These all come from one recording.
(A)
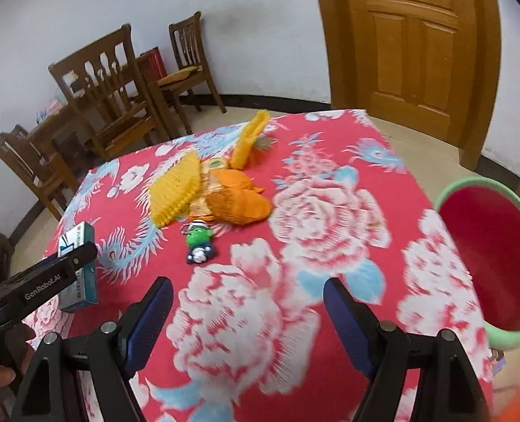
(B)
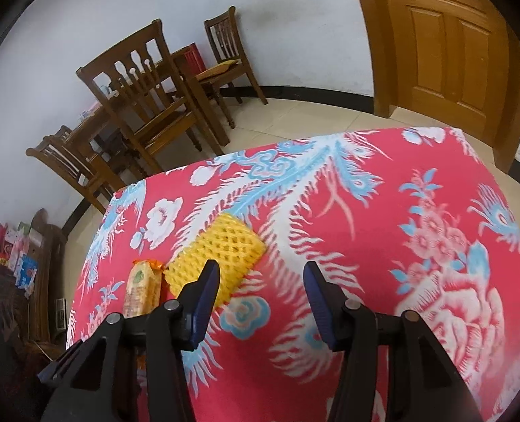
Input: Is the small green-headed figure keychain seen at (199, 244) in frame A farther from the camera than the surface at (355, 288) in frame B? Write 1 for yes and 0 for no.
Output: 1
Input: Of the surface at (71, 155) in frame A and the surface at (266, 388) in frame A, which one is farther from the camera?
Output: surface at (71, 155) in frame A
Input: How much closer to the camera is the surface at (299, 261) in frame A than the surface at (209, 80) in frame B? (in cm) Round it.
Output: 103
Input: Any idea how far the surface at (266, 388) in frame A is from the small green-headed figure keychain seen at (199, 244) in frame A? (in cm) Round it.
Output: 14
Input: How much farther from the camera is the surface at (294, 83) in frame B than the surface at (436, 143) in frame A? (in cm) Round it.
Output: 28
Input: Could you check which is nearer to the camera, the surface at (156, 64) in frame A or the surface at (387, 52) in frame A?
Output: surface at (387, 52) in frame A
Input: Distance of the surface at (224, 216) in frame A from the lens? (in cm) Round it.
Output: 21
